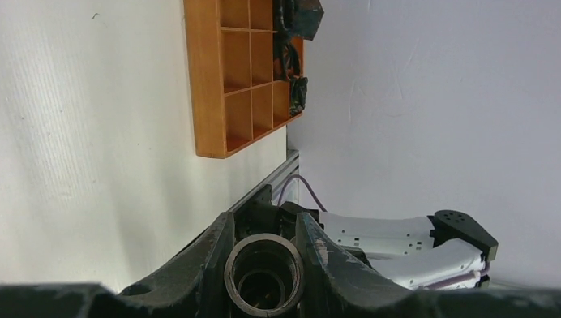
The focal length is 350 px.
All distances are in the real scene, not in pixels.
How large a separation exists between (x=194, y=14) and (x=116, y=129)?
18.2 cm

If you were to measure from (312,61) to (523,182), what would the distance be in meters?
0.546

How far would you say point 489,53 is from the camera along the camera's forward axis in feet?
2.388

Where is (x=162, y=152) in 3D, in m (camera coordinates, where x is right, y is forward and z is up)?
(-0.149, 0.437, 0.007)

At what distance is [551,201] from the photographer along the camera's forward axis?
2.537 feet

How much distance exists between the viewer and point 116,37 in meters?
0.354

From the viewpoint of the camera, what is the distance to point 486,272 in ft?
1.704

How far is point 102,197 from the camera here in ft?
1.169

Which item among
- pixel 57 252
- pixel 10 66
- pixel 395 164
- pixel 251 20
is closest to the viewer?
pixel 10 66

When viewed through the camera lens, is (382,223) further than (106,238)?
Yes

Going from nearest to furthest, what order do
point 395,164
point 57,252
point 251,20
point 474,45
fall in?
point 57,252 → point 251,20 → point 474,45 → point 395,164

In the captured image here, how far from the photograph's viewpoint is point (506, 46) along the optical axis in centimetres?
71.4

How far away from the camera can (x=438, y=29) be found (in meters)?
0.744

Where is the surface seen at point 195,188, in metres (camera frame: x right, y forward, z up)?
(-0.126, 0.515, -0.044)

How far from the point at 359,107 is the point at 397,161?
0.526 feet

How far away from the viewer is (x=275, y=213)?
25.66 inches

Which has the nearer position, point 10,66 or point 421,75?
point 10,66

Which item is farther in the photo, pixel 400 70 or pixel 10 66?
pixel 400 70

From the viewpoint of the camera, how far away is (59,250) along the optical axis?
1.035 ft

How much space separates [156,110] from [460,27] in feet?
2.089

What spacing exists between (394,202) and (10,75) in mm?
826

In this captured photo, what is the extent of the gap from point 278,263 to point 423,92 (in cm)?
77.0

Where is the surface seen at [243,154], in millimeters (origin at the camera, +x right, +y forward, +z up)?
(-69, 649, 8)
